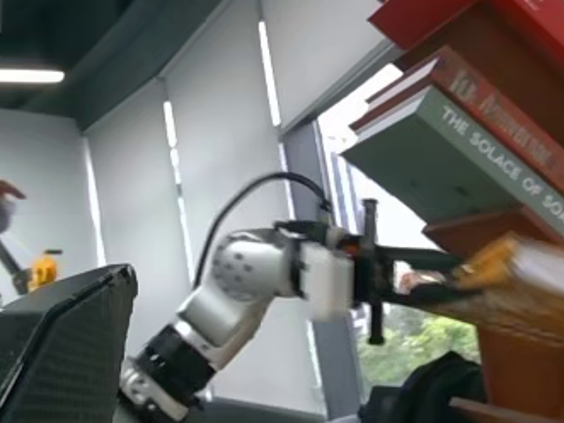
**In the actual world, the spot at pixel 103,282 is how far from the spot at pixel 283,236? In millimeters, please. Just the number.**
434

**What's the spatial distance between the spot at pixel 547,16 and the spot at pixel 409,149? In millimeters, please. Just the number.**
141

**depth of the spot at pixel 409,149
In millimeters, please. Just the number.**
468

**Say the depth of the spot at pixel 161,353. In millimeters, please. Just the number.**
516

